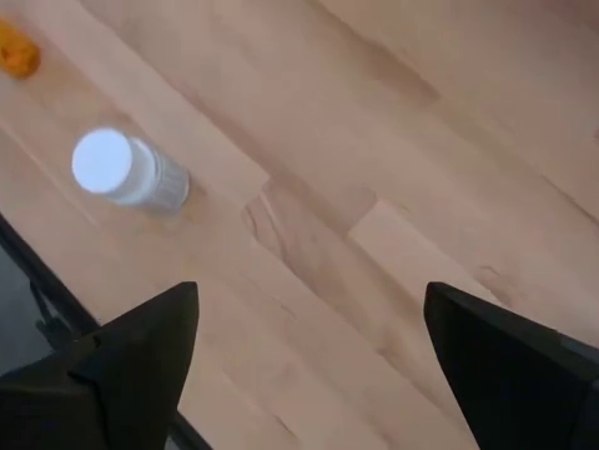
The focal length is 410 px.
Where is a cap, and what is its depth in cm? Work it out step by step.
Position in the image: (104, 151)
Endpoints: (87, 190), (116, 132)
Apparent span = √((116 − 87)² + (190 − 132)²) = 65 px
Real span ≈ 4.2 cm
Distance from the camera = focal length × real span / apparent span = 410 × 4.2 / 65 = 26.5 cm
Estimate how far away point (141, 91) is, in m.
0.368
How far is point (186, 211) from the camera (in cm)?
35.0
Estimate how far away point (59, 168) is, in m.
0.374
